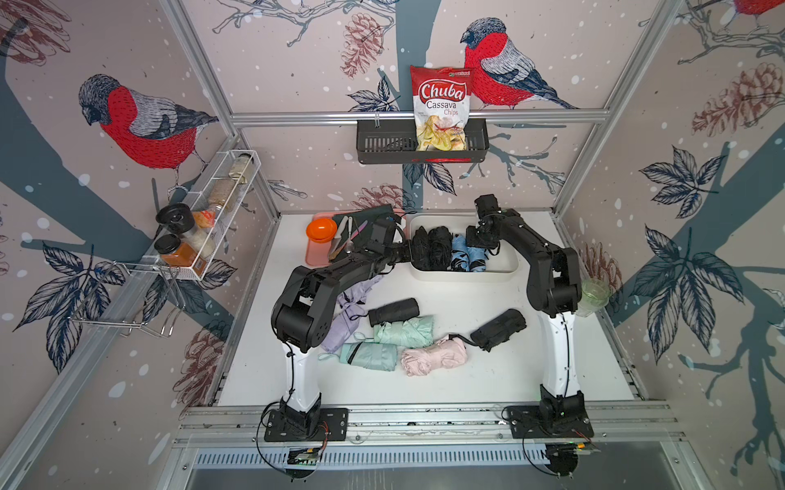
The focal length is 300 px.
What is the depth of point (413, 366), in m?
0.791
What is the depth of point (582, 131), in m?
1.037
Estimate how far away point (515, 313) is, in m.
0.892
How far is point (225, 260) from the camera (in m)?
0.957
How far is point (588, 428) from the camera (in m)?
0.737
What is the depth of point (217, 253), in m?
0.718
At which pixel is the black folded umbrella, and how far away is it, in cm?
(420, 246), 87.5 cm
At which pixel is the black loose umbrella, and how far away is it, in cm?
(442, 248), 100.1 cm
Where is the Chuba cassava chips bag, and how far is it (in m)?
(440, 101), 0.832 m
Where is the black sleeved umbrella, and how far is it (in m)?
(497, 331), 0.861 m
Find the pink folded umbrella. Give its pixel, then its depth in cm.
(449, 351), 81.2 cm
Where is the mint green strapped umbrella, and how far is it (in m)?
(371, 355), 0.828 m
